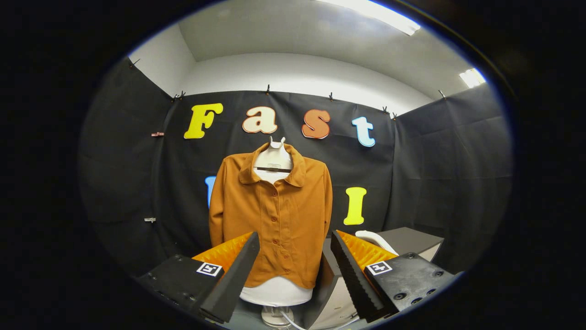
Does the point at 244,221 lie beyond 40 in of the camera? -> no
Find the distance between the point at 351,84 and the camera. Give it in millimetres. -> 1242 mm
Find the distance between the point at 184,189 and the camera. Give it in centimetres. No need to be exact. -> 76 cm
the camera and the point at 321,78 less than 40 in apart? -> no
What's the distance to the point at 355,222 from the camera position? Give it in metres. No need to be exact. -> 0.97 m
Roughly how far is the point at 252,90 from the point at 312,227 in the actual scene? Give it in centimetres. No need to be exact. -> 111 cm
